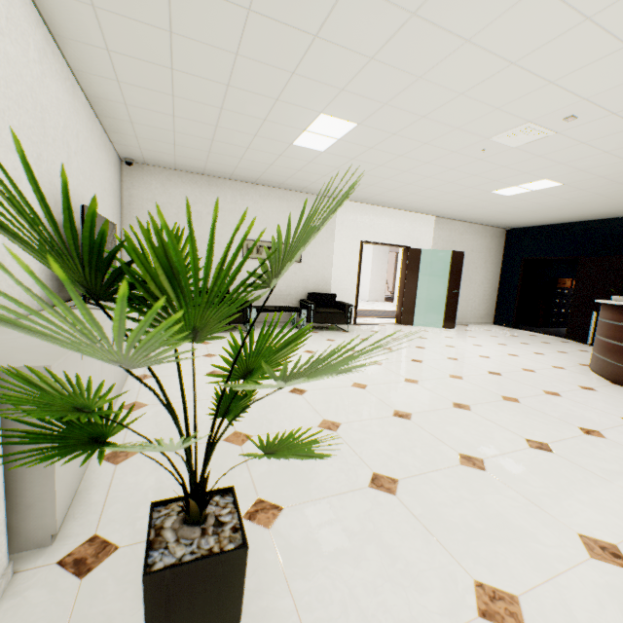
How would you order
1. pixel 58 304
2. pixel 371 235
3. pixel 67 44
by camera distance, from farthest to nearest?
1. pixel 371 235
2. pixel 67 44
3. pixel 58 304

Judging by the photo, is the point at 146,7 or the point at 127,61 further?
the point at 127,61

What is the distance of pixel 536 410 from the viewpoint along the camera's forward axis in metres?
3.21

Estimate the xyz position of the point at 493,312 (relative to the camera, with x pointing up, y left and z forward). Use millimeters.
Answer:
(-47, -5810, 9969)

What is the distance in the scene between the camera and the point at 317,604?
118 cm

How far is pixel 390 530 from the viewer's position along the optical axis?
155cm

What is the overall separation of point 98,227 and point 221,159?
2.82 m

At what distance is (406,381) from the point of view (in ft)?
12.6

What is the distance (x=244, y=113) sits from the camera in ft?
11.8

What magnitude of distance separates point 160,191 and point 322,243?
3517 millimetres

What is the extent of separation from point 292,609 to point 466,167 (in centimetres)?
550

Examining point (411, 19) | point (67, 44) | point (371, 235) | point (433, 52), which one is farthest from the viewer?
point (371, 235)

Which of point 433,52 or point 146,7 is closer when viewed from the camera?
point 146,7

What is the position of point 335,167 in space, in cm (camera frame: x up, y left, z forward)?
(240, -40, 521)

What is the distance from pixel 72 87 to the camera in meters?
3.05

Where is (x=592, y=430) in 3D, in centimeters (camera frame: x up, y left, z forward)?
(-108, -255, 283)

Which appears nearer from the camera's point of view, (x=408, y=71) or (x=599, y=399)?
(x=408, y=71)

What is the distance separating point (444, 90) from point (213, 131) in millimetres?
2845

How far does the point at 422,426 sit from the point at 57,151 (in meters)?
3.96

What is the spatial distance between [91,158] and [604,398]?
6.79 m

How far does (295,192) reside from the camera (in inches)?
273

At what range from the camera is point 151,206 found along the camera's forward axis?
589 centimetres

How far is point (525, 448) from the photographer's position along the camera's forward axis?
8.00 feet
